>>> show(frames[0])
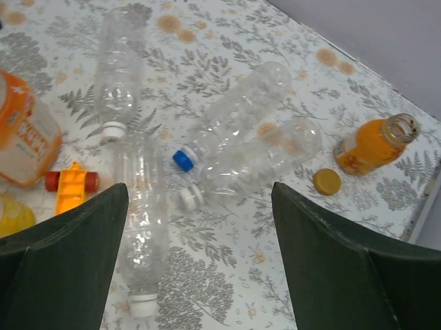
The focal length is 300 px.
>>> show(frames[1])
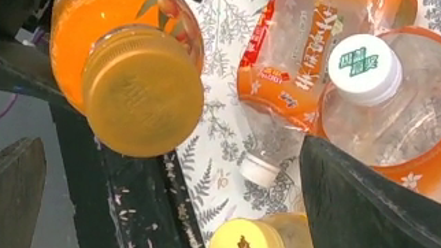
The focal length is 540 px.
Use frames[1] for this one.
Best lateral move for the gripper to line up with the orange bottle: left.
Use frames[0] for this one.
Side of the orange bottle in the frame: right.
